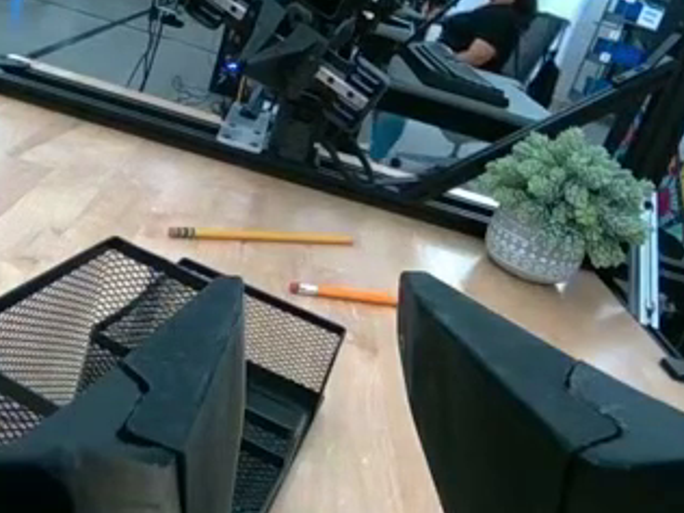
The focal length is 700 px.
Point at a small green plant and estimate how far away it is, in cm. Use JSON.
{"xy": [559, 180], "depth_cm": 63.4}
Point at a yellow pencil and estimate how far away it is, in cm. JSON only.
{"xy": [185, 232], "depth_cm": 55.6}
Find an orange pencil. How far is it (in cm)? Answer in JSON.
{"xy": [338, 293], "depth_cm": 53.3}
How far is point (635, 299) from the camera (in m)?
0.689
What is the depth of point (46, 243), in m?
0.484
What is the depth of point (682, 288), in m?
0.761
